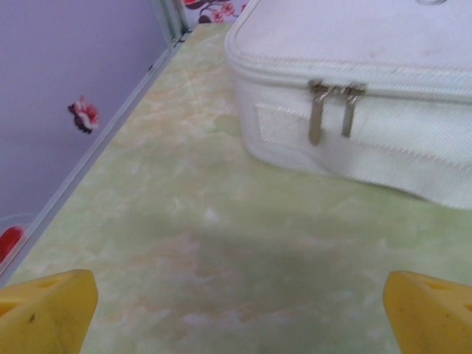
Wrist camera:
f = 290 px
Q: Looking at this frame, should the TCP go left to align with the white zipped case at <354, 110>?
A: No.
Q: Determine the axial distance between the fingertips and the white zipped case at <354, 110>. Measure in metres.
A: 0.08 metres.
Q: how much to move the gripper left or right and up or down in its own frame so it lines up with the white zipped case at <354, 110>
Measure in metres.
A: Right by 0.06 metres and up by 0.03 metres.
